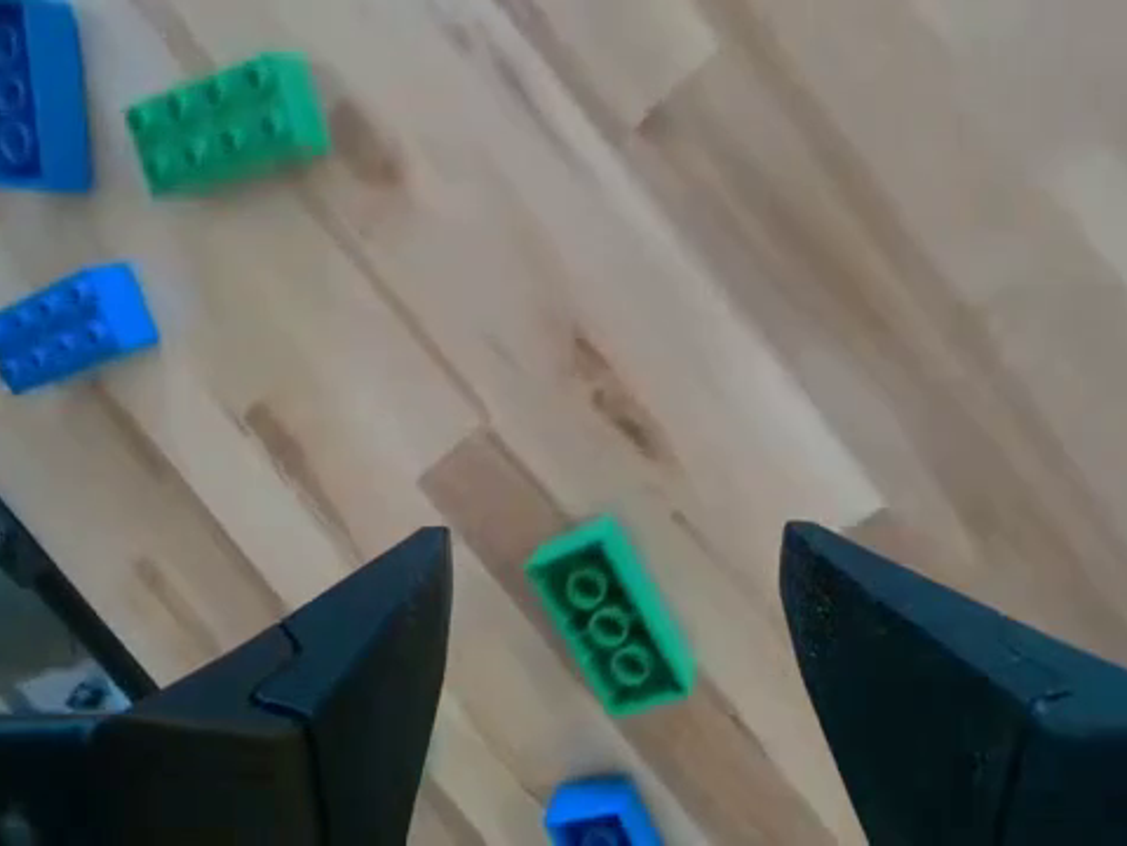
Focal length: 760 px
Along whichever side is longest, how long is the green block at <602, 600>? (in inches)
2.7
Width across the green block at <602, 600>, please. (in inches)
1.4
